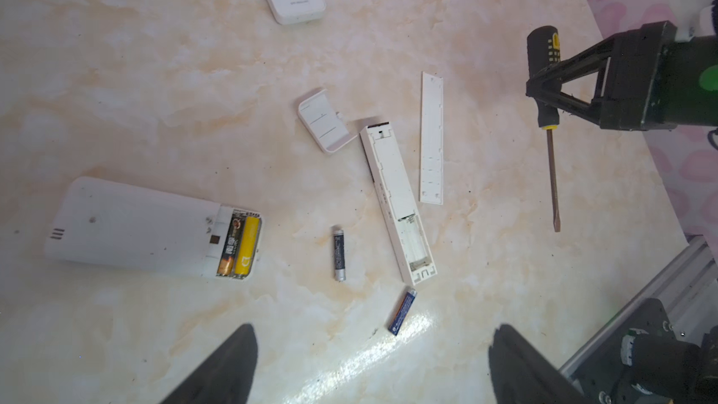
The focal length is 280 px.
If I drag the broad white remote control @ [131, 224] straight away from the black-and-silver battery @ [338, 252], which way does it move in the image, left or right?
Left.
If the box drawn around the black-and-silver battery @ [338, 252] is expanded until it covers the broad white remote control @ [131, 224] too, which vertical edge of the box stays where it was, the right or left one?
Right.
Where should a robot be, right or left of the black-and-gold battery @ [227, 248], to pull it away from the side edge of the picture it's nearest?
Right.
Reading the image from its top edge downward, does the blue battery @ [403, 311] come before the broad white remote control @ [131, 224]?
No.
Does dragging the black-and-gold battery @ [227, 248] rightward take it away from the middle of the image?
No.
